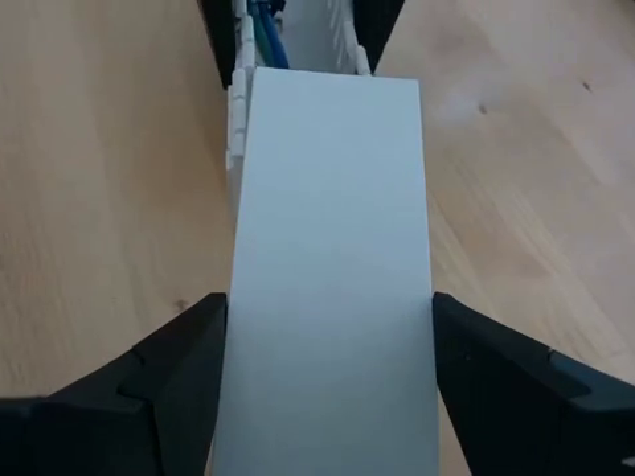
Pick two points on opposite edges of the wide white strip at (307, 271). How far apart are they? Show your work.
Actual span ≈ 5.0 cm
Endpoints: (233, 271), (429, 271)
Span in pixels = 429 - 233 = 196 px
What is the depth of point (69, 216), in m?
0.17
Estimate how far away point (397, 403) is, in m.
0.10
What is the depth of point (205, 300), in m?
0.10
